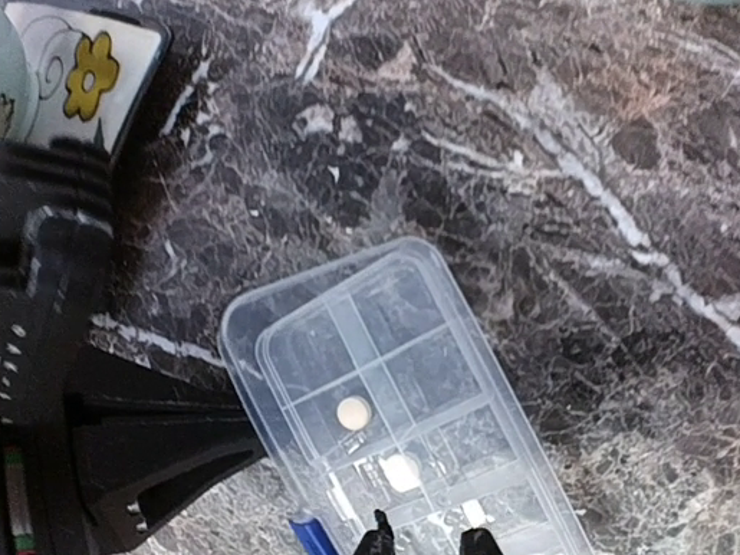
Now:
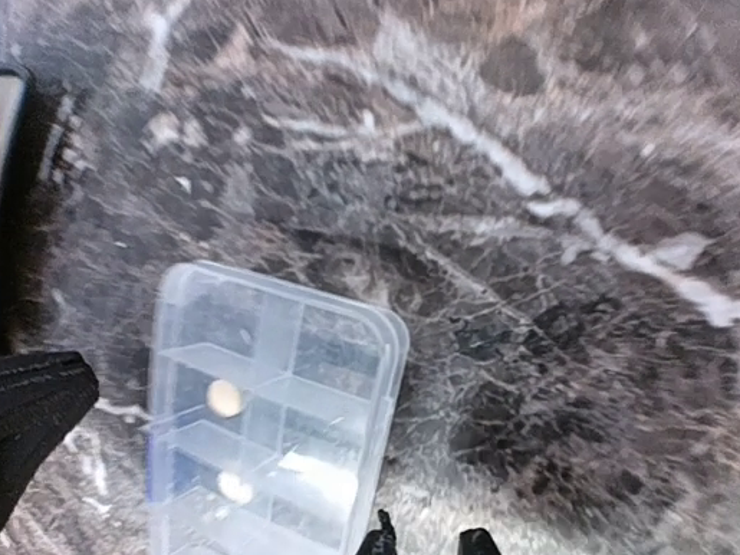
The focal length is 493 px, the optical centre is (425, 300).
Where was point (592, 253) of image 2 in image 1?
[672, 297]
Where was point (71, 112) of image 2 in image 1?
[207, 78]
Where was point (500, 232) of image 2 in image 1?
[609, 269]
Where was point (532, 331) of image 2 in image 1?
[619, 347]
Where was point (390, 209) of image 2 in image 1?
[526, 234]
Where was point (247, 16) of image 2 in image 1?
[415, 39]
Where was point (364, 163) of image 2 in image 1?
[509, 193]
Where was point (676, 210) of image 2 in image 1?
[735, 275]
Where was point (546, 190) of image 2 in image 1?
[647, 244]
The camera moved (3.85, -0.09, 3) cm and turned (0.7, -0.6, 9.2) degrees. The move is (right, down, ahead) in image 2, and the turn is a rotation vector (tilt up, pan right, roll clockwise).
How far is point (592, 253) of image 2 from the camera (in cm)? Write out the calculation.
Match in image 1: (672, 297)
Lens distortion: too large to triangulate
Depth by eye: about 10.9 cm
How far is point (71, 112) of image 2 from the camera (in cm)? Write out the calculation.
Match in image 1: (207, 78)
Lens distortion: too large to triangulate
Depth by eye: about 15.3 cm
